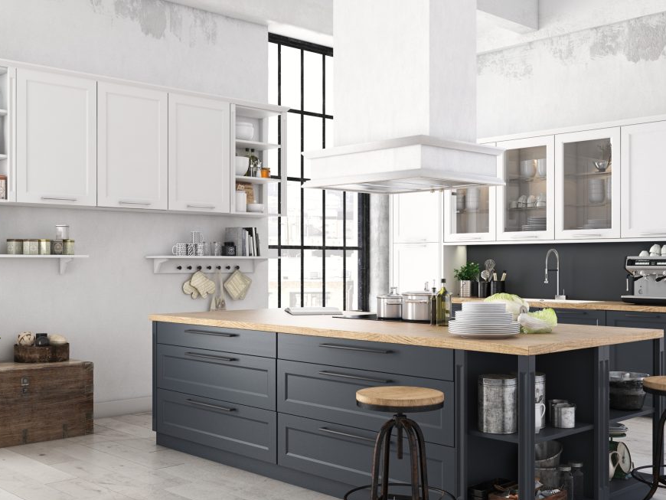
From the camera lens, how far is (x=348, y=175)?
4338 mm

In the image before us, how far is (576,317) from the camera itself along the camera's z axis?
21.5ft

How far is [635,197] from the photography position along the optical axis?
6488 millimetres

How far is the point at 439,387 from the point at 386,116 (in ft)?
4.87

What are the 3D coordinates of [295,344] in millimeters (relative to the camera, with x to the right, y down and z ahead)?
(-191, 483, 4201)

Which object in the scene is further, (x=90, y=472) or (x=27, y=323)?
(x=27, y=323)

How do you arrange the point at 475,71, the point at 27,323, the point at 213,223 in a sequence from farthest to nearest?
the point at 213,223 → the point at 27,323 → the point at 475,71

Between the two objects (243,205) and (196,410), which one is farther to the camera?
(243,205)

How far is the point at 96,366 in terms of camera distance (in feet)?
20.1

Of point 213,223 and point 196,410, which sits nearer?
point 196,410

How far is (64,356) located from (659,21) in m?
5.44

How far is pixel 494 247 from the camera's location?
7921 millimetres

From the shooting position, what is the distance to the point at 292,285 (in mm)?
7809

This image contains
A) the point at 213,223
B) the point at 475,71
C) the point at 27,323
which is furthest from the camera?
the point at 213,223

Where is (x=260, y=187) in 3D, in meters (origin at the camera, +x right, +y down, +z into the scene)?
(-0.62, -0.53, 7.08)

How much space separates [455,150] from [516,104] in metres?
4.04

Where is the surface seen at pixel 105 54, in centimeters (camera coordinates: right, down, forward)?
(-171, -146, 615)

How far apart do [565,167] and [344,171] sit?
3.24m

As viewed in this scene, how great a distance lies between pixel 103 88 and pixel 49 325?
5.67 ft

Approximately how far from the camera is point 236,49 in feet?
22.9

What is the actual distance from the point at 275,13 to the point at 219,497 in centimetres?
448

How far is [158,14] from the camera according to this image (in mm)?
6470

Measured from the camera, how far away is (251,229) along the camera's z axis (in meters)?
6.89
